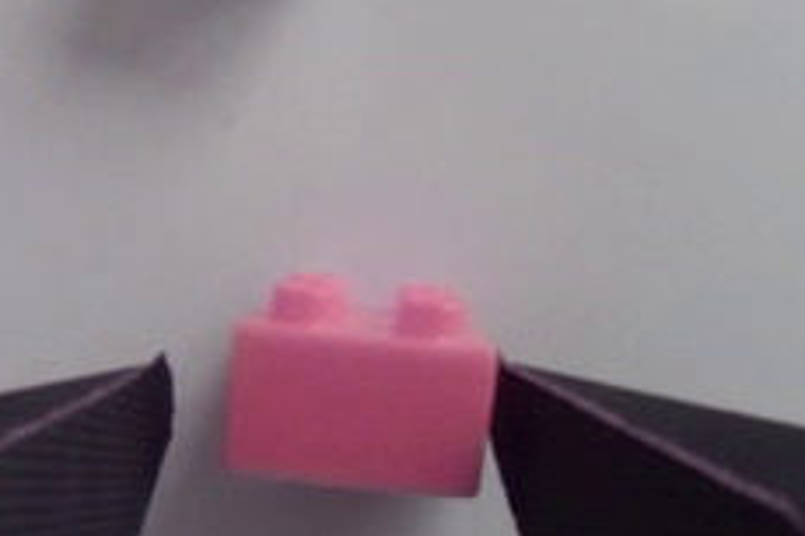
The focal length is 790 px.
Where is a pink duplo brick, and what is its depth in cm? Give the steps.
Pixel: (362, 404)
Edges: (230, 371), (492, 397)
Size in pixels = √((492 - 230)² + (397 - 371)²) = 263 px
Physical size ≈ 3.1 cm
Depth = focal length × physical size / size in pixels = 790 × 3.1 / 263 = 9.3 cm
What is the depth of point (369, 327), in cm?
9.5
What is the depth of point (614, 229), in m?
0.120
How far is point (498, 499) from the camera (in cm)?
12.0
